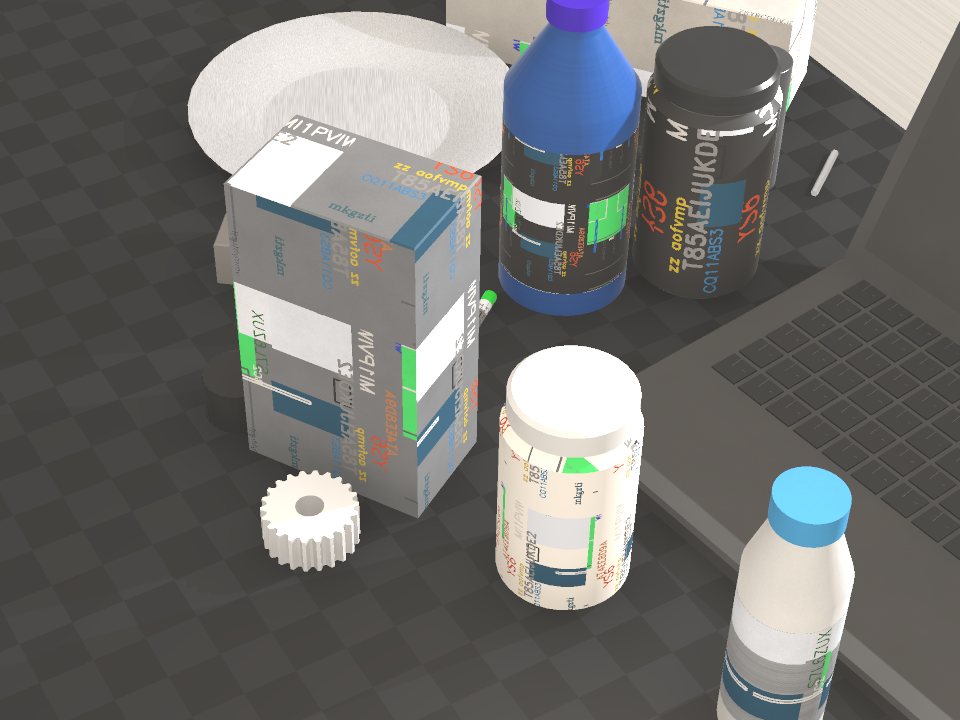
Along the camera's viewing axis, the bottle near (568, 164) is 92.0 centimeters out.
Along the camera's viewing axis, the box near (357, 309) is 80.8 centimeters out.
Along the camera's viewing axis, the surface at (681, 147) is 93.0 centimeters out.
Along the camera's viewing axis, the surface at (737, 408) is 91.9 centimeters out.
